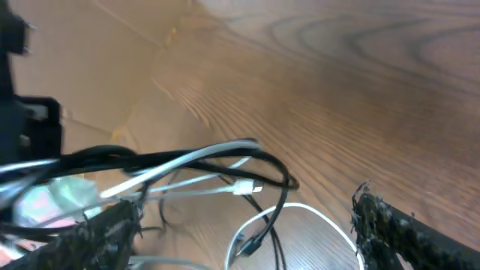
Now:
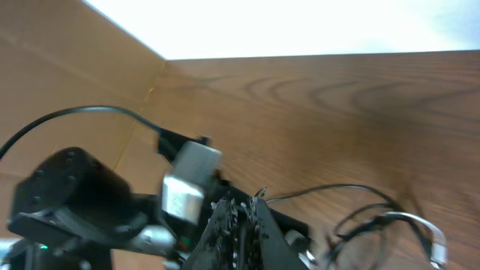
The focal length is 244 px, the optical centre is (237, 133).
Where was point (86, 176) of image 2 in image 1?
moved
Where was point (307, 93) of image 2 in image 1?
[343, 37]
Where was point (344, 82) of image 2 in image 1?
[403, 20]
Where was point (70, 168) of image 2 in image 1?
moved
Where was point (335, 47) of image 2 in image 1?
out of view
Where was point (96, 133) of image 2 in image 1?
[111, 72]
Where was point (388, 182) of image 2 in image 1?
[438, 183]
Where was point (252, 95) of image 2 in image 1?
[272, 39]
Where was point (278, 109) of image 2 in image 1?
[299, 57]
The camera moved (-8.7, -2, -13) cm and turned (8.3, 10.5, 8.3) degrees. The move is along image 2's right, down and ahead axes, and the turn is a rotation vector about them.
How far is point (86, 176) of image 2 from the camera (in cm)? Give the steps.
Match in image 1: it moved, so can't triangulate
Depth ~ 18.3 cm
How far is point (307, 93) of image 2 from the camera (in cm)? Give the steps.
Match in image 1: (343, 37)
Lens distortion: small
Without the rotation = (343, 37) rotated by (-8.3, -10.5, -8.3) degrees = (279, 70)
Disparity in x = 279 - 307 = -28 px
Pixels from centre = 279 - 237 = 42 px
Depth = (focal length * move right - pixels from centre * move ahead) / disparity = (244 * (-8.7) - 42 * (-13)) / (-28) = (-2122.8 - (-546)) / (-28) = -1576.8 / (-28) = 56.3 cm
